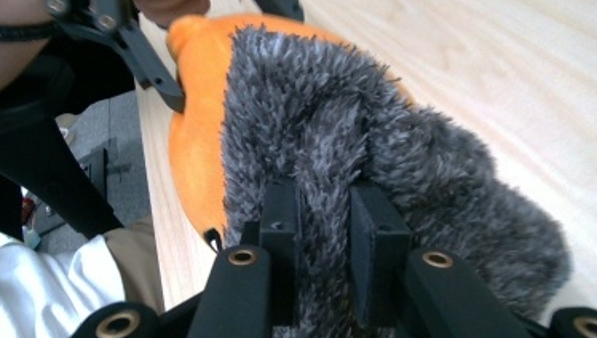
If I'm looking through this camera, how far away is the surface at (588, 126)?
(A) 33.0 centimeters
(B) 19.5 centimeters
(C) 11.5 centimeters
(B) 19.5 centimeters
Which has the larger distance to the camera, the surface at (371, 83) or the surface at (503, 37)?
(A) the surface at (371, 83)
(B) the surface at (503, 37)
(B) the surface at (503, 37)
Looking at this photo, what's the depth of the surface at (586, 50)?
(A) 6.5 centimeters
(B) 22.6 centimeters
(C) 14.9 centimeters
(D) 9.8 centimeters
(B) 22.6 centimeters
